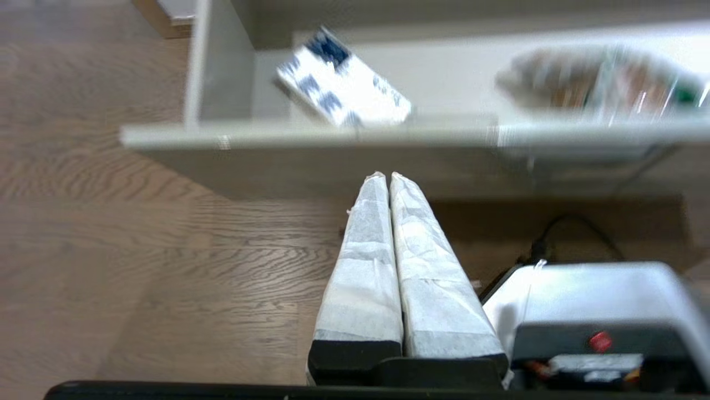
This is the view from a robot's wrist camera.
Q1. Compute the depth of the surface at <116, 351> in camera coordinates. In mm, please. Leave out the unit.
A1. 895

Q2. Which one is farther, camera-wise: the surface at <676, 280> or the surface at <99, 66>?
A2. surface at <99, 66>

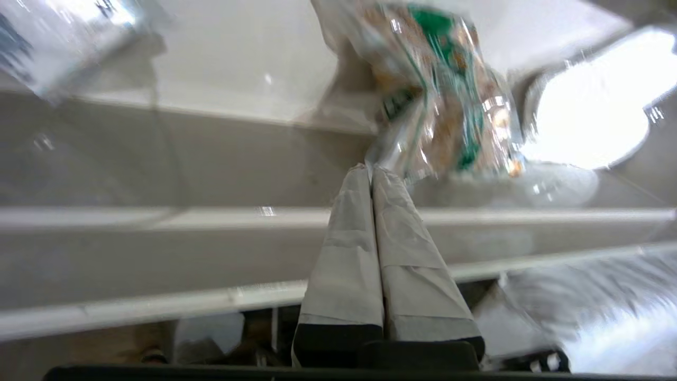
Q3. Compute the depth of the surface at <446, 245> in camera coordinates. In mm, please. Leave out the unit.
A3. 311

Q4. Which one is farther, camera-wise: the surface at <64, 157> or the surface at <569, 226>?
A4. surface at <569, 226>

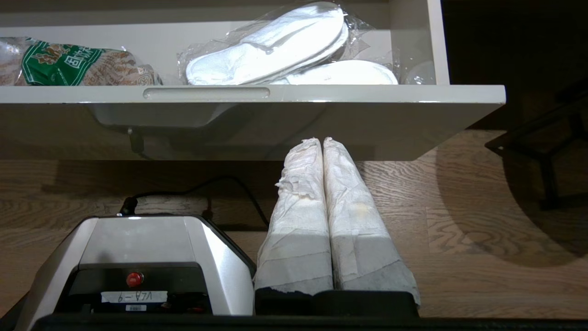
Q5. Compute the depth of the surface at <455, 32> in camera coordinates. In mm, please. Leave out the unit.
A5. 931

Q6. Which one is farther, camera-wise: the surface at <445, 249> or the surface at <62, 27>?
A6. surface at <445, 249>

